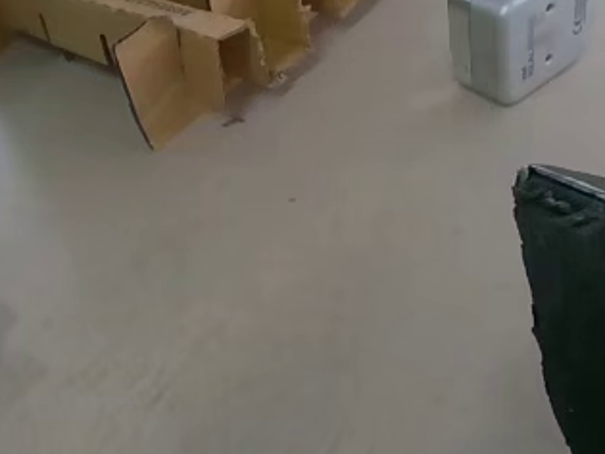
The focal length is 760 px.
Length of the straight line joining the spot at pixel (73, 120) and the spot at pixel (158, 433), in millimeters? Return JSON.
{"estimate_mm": 157}

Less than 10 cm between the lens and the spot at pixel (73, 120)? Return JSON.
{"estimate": false}

